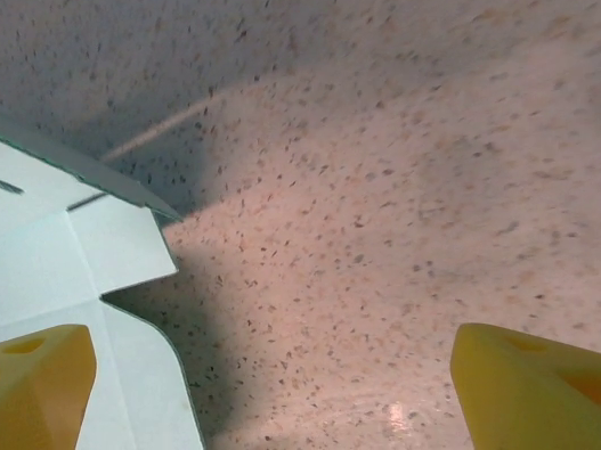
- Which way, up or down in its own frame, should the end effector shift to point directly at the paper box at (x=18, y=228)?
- Down.
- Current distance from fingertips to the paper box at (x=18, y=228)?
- ~15.3 centimeters.
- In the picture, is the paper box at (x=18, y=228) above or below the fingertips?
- Above.
